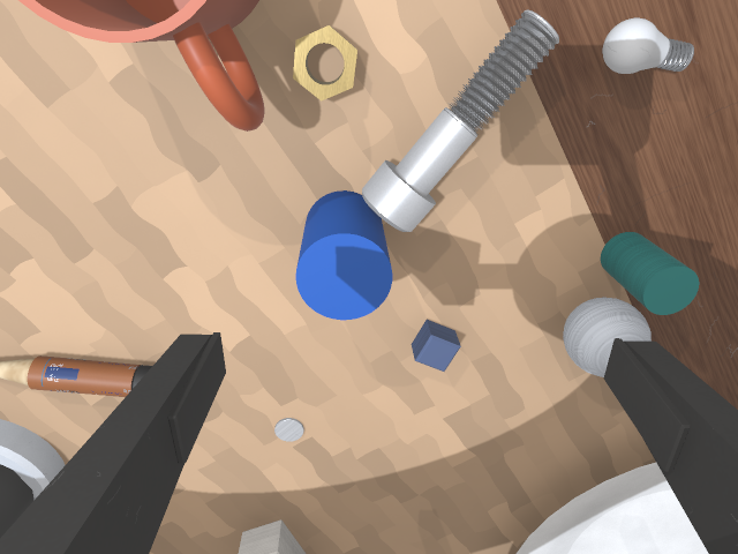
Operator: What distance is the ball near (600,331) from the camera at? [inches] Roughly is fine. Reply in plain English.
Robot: Measured from the camera, the ball near (600,331) is 10 in away.
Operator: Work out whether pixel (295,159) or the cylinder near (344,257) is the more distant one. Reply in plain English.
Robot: Looking at pixel (295,159) and the cylinder near (344,257), the one further back is pixel (295,159).
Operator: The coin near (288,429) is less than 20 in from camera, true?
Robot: yes
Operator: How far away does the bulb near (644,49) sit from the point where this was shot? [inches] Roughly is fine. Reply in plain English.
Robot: The depth at the bulb near (644,49) is 8 in.
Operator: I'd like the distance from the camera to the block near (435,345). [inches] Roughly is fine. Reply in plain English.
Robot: Looking through the camera, the block near (435,345) is about 11 in away.
